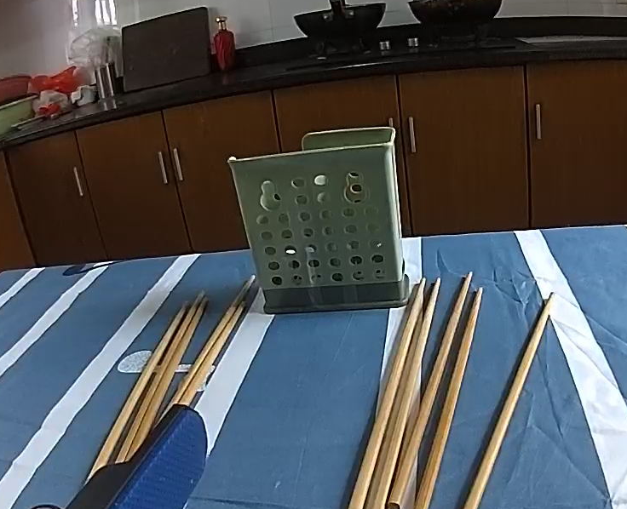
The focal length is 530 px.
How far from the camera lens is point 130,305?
54.4 centimetres

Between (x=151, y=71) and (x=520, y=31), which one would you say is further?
(x=151, y=71)

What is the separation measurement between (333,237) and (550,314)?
19.1 centimetres

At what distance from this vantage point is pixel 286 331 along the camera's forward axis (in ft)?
1.476

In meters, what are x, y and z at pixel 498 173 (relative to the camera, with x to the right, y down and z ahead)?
(0.563, -0.253, 1.535)

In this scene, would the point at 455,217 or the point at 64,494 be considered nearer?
the point at 64,494

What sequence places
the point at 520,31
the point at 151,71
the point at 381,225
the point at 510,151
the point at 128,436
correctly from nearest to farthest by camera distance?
the point at 128,436 → the point at 381,225 → the point at 510,151 → the point at 520,31 → the point at 151,71

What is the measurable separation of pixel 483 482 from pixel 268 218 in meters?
0.272

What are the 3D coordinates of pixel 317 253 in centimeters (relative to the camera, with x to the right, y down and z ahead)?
(0.3, -0.1, 44.7)

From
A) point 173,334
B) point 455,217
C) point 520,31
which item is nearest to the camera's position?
point 173,334

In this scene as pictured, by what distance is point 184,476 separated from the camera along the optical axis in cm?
11.0

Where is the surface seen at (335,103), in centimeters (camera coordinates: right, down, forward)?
(5.5, -45.3, 154.4)

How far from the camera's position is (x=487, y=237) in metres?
0.549

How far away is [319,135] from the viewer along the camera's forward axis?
1.525 ft

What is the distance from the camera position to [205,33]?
2.030 metres

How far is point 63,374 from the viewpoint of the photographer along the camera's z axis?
17.25 inches

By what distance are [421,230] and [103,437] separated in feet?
4.657

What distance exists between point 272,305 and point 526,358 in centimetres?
23.4

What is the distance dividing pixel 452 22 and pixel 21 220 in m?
1.812

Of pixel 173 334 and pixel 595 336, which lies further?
pixel 173 334

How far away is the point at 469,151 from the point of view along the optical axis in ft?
5.003

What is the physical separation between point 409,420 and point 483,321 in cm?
12.8

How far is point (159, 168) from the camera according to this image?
1.736 meters
